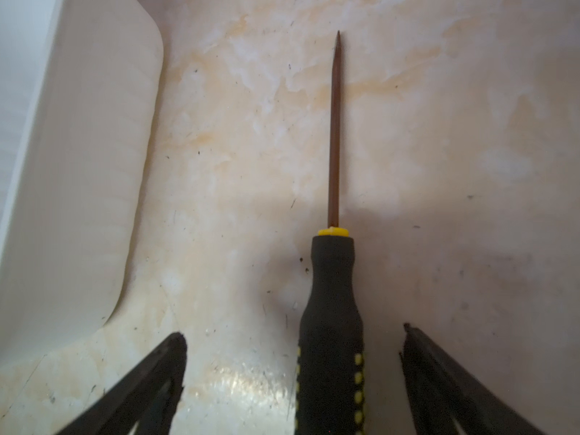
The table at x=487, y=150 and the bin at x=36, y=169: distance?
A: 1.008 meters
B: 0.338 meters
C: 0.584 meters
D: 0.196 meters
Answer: D: 0.196 meters
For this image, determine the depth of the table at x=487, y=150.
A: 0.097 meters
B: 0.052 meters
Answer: A: 0.097 meters
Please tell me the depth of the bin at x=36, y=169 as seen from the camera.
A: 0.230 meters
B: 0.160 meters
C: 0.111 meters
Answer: C: 0.111 meters
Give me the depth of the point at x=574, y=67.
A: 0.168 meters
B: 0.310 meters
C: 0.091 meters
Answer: C: 0.091 meters
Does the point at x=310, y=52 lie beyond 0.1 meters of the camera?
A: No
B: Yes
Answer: B: Yes
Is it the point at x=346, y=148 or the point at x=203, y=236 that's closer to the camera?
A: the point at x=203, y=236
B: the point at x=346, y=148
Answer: B: the point at x=346, y=148
